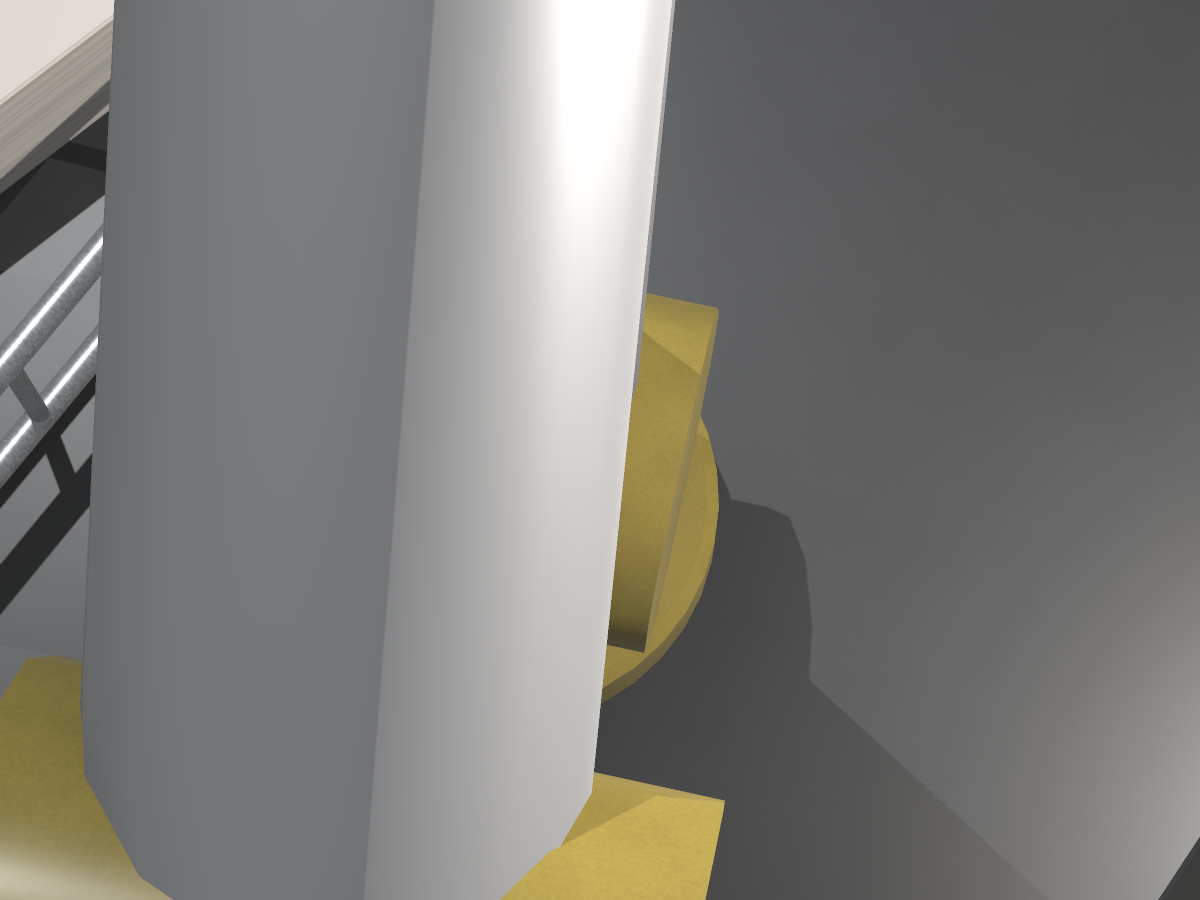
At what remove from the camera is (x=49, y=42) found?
1070 millimetres

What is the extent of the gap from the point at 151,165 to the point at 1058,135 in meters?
0.69

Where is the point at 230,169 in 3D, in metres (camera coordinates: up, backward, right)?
(0.039, -0.463, -0.051)

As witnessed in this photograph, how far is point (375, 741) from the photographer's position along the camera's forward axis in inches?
19.09

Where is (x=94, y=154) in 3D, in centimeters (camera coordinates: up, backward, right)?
(10.0, -112.9, -17.0)

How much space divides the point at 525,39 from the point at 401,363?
1.90 inches

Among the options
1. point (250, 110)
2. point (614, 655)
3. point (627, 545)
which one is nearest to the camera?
point (250, 110)

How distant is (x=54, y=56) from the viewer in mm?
1069

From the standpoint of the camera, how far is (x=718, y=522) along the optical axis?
1.10m

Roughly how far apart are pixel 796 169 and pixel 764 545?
0.427ft

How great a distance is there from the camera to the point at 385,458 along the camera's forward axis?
471mm

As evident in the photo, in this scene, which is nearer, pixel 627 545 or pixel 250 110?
pixel 250 110

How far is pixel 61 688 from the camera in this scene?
531mm

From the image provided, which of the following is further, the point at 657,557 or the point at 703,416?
the point at 703,416

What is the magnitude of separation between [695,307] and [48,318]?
0.21 metres

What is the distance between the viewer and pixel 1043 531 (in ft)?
3.60

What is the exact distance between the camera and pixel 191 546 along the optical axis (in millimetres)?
482

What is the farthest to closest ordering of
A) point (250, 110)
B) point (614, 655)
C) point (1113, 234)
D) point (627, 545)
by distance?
point (1113, 234), point (614, 655), point (627, 545), point (250, 110)

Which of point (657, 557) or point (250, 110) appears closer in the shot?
point (250, 110)

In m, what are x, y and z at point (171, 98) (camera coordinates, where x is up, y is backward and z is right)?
(0.049, -0.467, -0.060)

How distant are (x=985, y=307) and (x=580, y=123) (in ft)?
2.16

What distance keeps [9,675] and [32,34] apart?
0.678 feet

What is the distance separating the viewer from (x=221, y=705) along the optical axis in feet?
1.60
